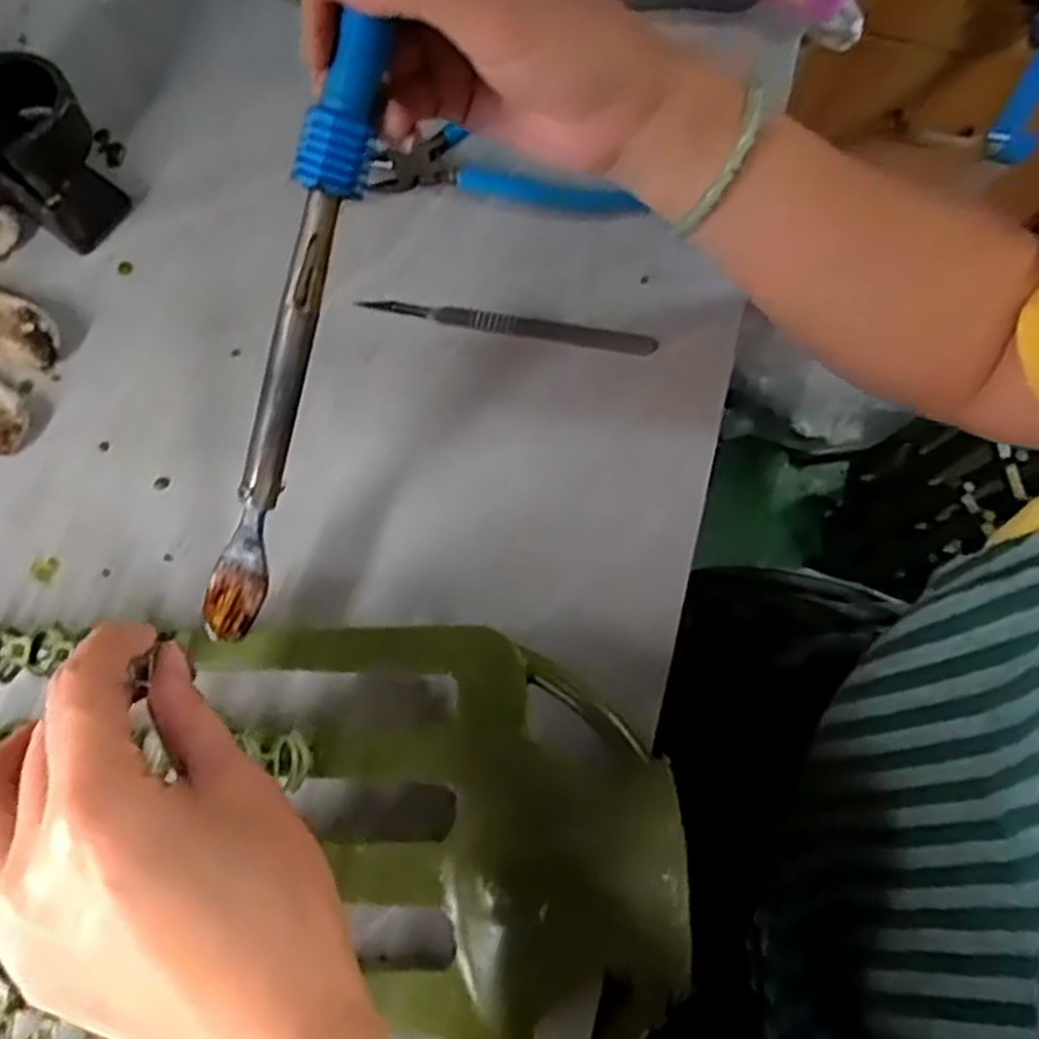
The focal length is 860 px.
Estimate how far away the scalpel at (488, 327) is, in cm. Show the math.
Edge pixels: (358, 303), (658, 347)
True size ≈ 14.8 cm
Size in the image = sqrt((658 - 358)^2 + (347 - 303)^2) = 303 px
Distance = focal length * true size / size in the image = 860 * 14.8 / 303 = 42.0 cm
